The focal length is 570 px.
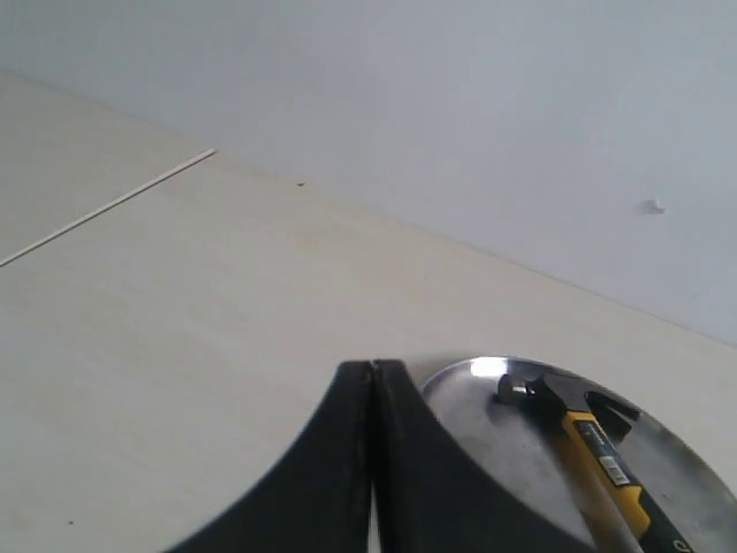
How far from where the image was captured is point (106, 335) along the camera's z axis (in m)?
0.41

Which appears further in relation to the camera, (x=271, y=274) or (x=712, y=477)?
(x=271, y=274)

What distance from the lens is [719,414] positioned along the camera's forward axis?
21.46 inches

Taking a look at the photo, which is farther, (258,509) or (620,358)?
(620,358)

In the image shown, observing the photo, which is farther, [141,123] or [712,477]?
[141,123]

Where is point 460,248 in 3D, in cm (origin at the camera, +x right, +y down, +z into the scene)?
(11.6, -0.3, 69.8)

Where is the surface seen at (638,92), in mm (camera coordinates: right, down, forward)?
(272, -158, 572)

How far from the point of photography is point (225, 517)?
0.212 feet

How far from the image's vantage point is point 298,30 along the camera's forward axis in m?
0.63

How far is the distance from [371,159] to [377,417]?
60.8 cm

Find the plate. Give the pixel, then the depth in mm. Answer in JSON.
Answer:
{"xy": [484, 431], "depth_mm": 432}

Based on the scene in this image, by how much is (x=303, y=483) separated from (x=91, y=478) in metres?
0.30

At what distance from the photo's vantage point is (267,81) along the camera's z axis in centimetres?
67.4

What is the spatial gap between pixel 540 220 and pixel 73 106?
60.6 cm

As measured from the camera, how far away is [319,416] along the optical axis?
0.299 feet

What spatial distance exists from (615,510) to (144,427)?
1.059ft

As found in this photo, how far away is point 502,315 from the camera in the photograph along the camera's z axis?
0.59 meters

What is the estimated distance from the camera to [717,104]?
0.56m
